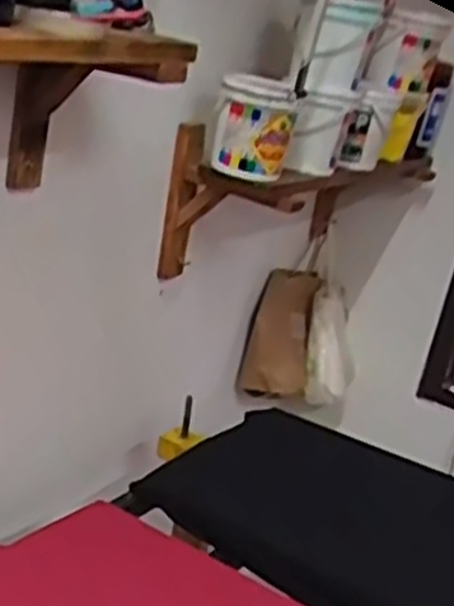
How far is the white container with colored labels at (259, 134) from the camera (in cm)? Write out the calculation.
Endpoints: (263, 76), (242, 180)
Actual size ≈ 15.1 cm
Size in pixels = √((263 − 242)² + (180 − 76)²) = 106 px
Focal length ≈ 880 px
Depth = focal length × actual size / size in pixels = 880 × 15.1 / 106 = 125.4 cm
